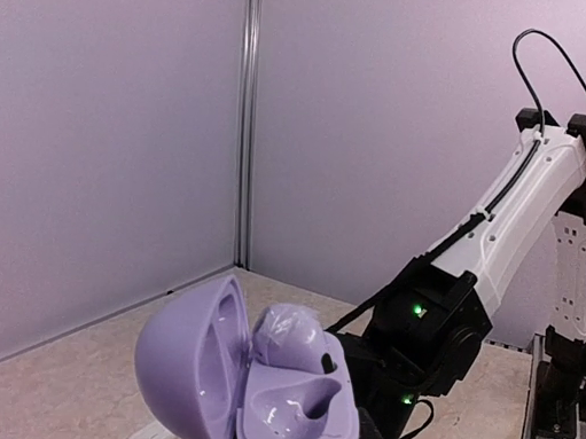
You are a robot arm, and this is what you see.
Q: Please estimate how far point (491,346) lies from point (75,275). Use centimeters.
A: 77.3
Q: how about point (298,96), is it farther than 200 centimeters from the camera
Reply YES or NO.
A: NO
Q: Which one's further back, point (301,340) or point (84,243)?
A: point (84,243)
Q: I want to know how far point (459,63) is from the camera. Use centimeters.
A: 69.2
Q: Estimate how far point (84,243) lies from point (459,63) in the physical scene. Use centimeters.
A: 77.4
